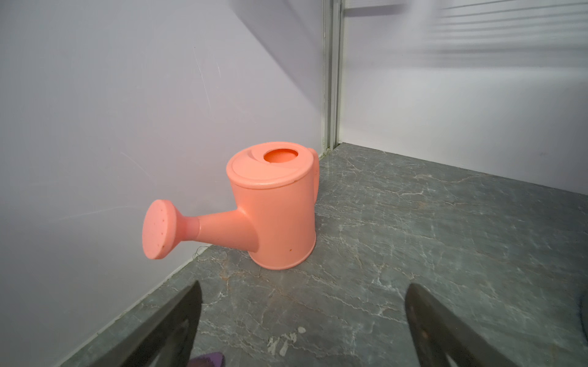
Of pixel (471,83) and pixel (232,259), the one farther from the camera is pixel (471,83).
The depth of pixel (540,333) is 184 mm.
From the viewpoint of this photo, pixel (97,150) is 199 mm away.
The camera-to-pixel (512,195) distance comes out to 337 mm.
